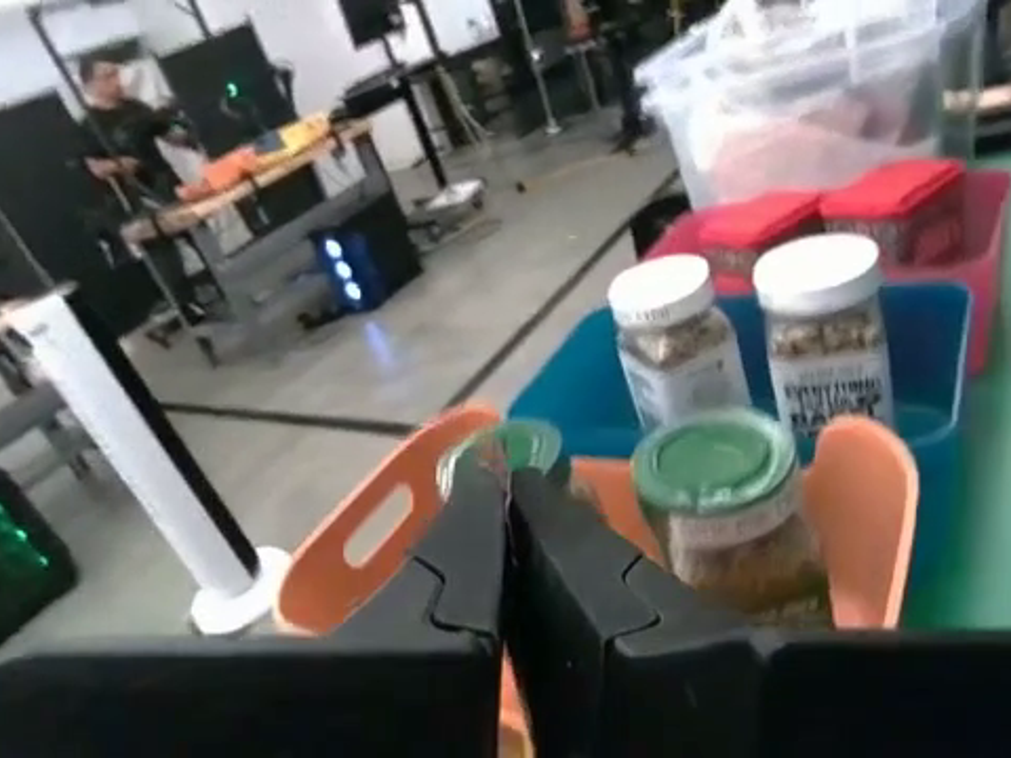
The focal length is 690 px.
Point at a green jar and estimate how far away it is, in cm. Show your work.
Position in the image: (715, 464)
Edges: (662, 545), (801, 510)
Size in the image = sqrt((801 - 662)^2 + (545 - 510)^2) = 143 px
True size ≈ 3.7 cm
Depth = focal length * true size / size in the image = 690 * 3.7 / 143 = 17.9 cm
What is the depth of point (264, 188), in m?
3.692
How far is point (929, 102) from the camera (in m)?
0.400
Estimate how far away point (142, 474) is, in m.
1.644
